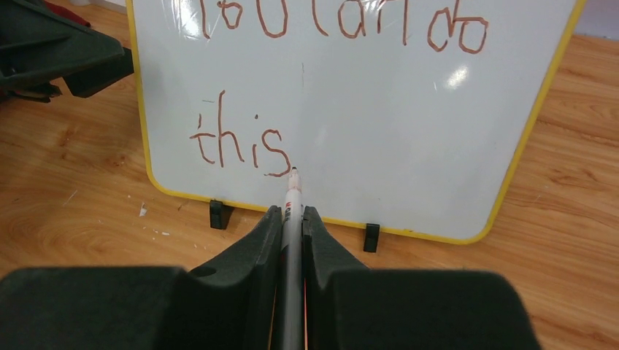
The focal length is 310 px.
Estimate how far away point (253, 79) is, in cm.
27.1
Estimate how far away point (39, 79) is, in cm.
23.0
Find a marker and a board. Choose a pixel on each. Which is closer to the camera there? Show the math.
Marker: at (289, 327), depth ~ 8.7 cm
Board: at (381, 92), depth ~ 25.9 cm
Comparison: 8.7 < 25.9
Answer: marker
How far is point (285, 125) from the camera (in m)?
0.28
